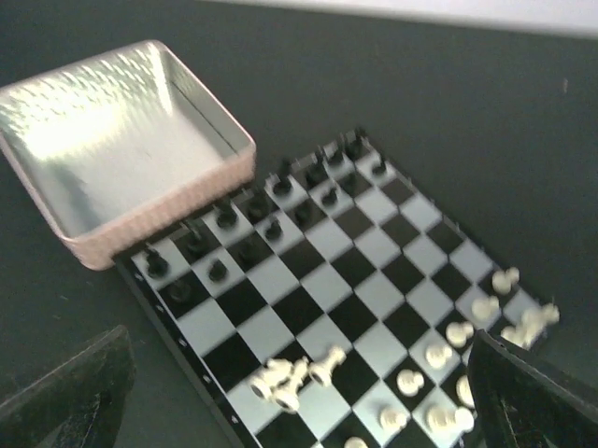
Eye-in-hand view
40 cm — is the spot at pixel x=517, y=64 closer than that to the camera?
No
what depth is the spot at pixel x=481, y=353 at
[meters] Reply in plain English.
From where the picture was taken, the spot at pixel x=481, y=353 is about 0.09 m away.
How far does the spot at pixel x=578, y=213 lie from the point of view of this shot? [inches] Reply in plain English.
Seen from the camera, the spot at pixel x=578, y=213 lies at a depth of 16 in.
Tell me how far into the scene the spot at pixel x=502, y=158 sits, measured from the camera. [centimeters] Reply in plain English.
The distance between the lens and the spot at pixel x=502, y=158 is 43 cm.
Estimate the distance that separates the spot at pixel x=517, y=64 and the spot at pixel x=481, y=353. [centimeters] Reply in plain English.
Measured point to point, the spot at pixel x=517, y=64 and the spot at pixel x=481, y=353 are 60 cm apart.
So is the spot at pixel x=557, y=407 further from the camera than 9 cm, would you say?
No
